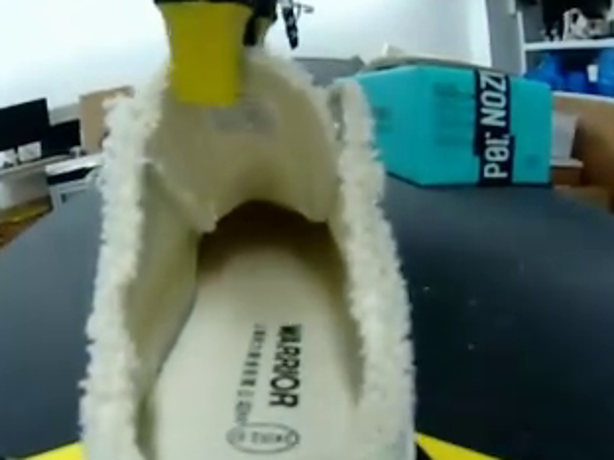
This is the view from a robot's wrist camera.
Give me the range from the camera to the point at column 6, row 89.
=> 2.79 metres.
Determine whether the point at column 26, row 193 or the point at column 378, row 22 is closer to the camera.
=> The point at column 26, row 193.
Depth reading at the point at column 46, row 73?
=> 2.86 metres.
